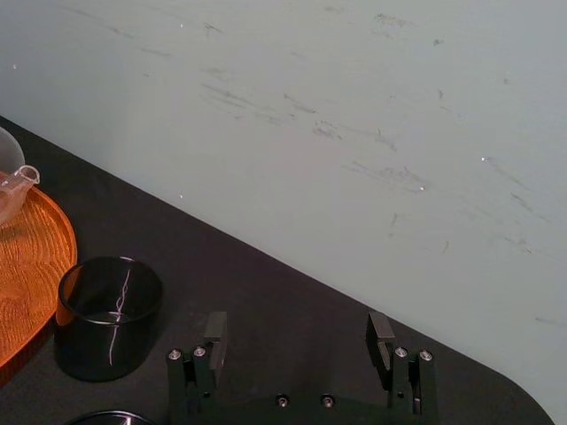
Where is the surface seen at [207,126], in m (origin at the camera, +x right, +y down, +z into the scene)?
(-0.094, -0.111, 0.420)

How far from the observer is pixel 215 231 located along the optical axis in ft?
1.46

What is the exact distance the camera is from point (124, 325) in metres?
0.21

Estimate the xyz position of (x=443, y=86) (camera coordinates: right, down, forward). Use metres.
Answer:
(0.154, -0.129, 0.339)

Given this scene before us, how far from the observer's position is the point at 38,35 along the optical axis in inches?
17.93

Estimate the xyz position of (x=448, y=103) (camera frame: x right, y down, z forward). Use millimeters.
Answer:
(161, -113, 342)

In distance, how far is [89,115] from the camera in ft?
1.54

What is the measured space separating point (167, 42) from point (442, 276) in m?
0.42

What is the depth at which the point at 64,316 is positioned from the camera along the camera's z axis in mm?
216

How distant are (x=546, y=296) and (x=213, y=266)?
364 millimetres

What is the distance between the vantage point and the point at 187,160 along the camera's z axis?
44.4 centimetres

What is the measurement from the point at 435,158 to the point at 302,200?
0.15 meters

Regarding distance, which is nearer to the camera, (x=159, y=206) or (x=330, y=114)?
(x=330, y=114)

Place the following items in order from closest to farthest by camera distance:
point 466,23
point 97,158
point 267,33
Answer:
point 466,23 < point 267,33 < point 97,158

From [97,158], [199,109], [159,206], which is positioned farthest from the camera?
[97,158]

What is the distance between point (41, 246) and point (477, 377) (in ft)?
1.54

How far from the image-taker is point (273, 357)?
1.002 feet

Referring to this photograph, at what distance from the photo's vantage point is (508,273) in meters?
0.38

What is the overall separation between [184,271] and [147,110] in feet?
0.72

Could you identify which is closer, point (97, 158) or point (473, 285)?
point (473, 285)

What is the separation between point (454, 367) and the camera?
38.7cm

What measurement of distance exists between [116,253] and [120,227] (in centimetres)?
4.9
